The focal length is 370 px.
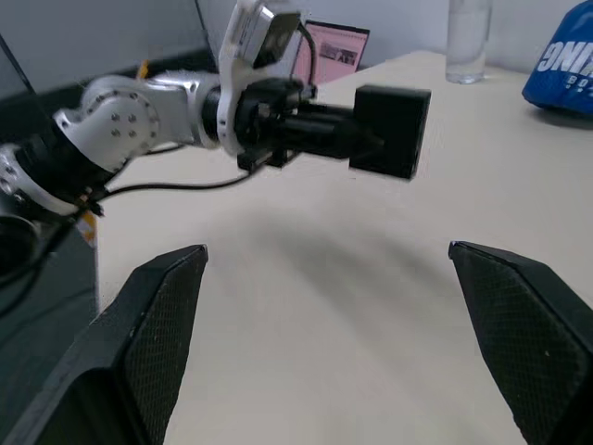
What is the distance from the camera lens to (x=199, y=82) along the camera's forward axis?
28.5cm

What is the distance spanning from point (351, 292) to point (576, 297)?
0.918 feet

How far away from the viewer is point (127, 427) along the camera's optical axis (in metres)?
0.06

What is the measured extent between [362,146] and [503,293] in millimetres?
156

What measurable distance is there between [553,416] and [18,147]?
36.2 centimetres

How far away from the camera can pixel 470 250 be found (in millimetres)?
95

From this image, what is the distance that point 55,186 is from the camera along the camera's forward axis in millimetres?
286

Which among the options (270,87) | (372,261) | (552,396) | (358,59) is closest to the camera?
(552,396)

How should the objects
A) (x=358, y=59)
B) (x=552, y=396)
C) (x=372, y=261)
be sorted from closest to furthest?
(x=552, y=396) < (x=372, y=261) < (x=358, y=59)

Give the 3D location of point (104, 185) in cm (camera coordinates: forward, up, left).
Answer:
(31.1, 3.1, 16.0)

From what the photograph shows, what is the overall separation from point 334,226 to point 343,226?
0.01 meters

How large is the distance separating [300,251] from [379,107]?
212 mm

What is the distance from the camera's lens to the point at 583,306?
2.57 inches

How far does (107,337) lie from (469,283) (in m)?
0.08

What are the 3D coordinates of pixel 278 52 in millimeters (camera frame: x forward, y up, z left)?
(263, 123, 10)

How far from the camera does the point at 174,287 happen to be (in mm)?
78

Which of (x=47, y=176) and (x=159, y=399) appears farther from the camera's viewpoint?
(x=47, y=176)

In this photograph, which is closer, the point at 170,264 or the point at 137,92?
the point at 170,264

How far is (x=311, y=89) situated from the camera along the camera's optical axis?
281 millimetres

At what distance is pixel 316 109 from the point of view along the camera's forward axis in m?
0.26

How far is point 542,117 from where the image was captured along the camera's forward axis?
53.1cm

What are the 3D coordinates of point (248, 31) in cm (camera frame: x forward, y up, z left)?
(23.3, 12.3, 2.8)

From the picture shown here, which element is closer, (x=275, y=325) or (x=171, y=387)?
(x=171, y=387)
